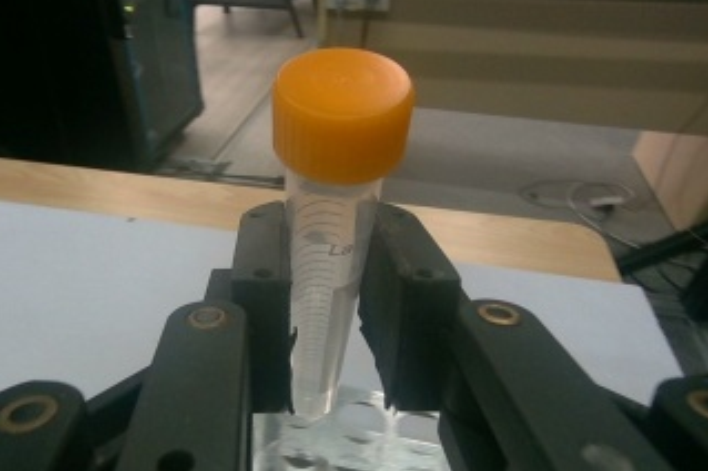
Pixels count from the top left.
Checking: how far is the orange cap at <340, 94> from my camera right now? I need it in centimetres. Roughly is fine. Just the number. 6
